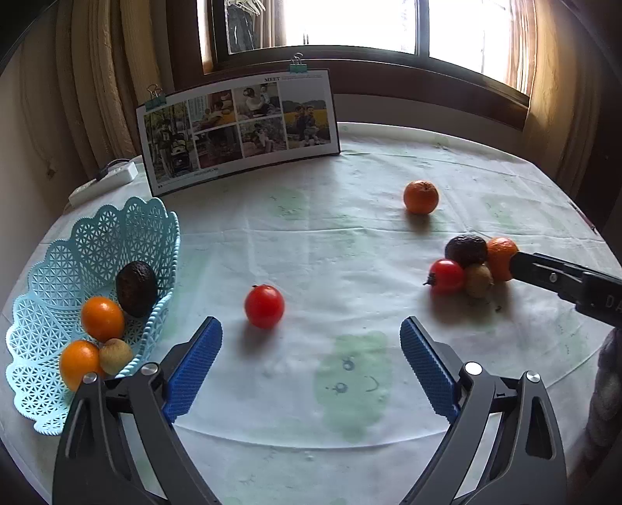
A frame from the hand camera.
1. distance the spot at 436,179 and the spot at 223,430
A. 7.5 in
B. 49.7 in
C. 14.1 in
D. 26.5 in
C.
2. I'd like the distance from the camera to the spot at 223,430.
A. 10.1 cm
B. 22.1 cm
A.
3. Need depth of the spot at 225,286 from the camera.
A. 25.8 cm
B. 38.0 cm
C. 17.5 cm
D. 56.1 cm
C.
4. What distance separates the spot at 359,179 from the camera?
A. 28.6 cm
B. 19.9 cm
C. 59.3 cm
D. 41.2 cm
A.
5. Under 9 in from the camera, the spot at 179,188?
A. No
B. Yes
A.
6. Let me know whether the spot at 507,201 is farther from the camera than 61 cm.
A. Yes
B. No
B.
